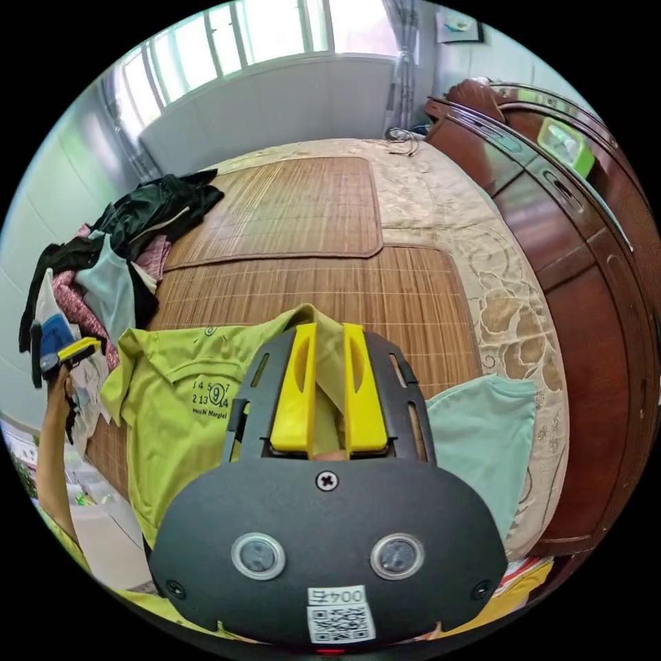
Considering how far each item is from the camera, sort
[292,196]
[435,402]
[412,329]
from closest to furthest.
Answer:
[435,402] < [412,329] < [292,196]

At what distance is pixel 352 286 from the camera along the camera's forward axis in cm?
41.6

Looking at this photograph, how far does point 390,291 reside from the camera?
407 mm

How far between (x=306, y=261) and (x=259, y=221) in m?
0.257

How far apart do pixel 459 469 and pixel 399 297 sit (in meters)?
0.368

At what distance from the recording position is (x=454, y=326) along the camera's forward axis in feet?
1.197

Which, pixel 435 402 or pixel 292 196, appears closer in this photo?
pixel 435 402

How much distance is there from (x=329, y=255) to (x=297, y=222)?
0.170 meters

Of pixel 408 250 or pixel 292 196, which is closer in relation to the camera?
pixel 408 250

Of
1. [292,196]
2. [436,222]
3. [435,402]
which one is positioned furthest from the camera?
[292,196]

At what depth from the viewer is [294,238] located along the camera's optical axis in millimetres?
477

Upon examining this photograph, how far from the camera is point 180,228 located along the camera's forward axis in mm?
540

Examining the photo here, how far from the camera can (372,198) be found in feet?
1.730

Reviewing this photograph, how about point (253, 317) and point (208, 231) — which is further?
point (208, 231)

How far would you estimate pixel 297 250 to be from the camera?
459 millimetres

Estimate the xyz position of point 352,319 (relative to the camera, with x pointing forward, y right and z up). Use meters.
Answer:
(0.387, 0.048, 0.035)

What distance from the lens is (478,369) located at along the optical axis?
327 mm

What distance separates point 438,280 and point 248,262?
47.9 centimetres

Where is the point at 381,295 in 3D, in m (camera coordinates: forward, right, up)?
(0.405, 0.115, 0.090)

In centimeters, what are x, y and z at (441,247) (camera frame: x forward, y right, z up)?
(43.3, 29.9, 23.8)

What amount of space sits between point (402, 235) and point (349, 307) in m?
0.274

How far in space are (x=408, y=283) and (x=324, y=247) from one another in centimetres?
22.5

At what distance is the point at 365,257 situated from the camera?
1.442 ft
